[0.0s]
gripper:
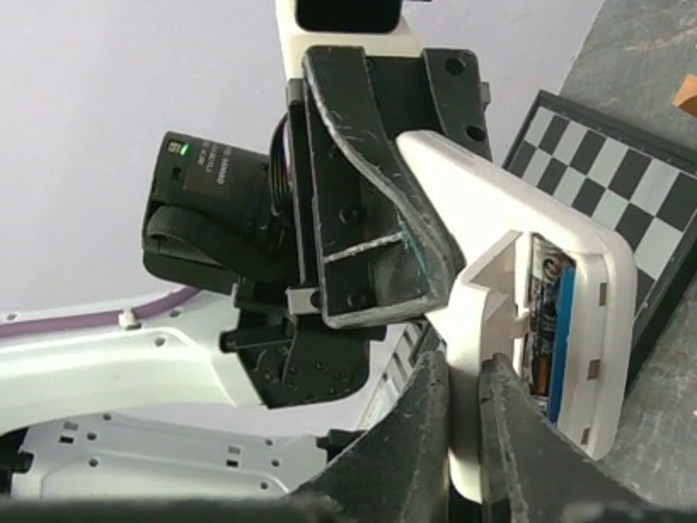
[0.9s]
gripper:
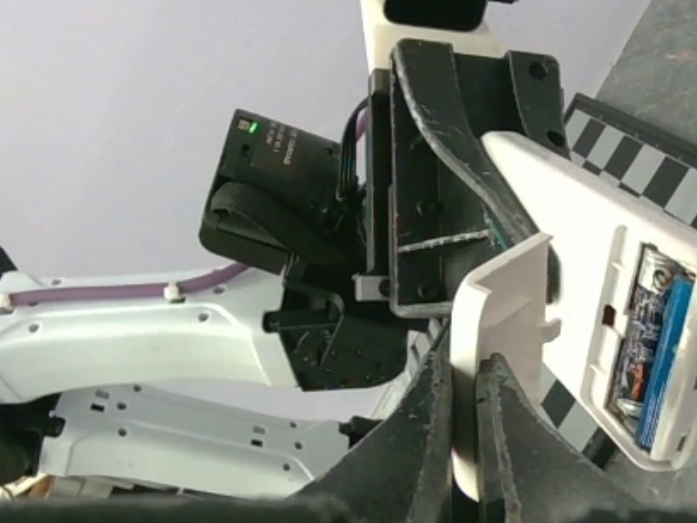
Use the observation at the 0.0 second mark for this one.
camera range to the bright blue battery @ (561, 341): 0.15 m.
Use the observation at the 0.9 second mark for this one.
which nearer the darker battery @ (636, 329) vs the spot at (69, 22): The darker battery @ (636, 329).
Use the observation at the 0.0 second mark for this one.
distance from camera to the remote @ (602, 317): 0.14 m.
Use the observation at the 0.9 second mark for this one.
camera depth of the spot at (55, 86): 0.74 m.
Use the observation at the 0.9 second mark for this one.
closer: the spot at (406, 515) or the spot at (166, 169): The spot at (406, 515).
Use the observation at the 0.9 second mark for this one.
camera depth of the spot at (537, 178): 0.21 m.
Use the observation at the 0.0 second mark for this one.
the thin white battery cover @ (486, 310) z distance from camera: 0.14 m.
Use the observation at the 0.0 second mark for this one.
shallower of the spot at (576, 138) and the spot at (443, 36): The spot at (576, 138).
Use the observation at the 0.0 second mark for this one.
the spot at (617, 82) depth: 0.62 m.
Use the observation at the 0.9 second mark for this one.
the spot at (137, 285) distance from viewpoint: 0.43 m.
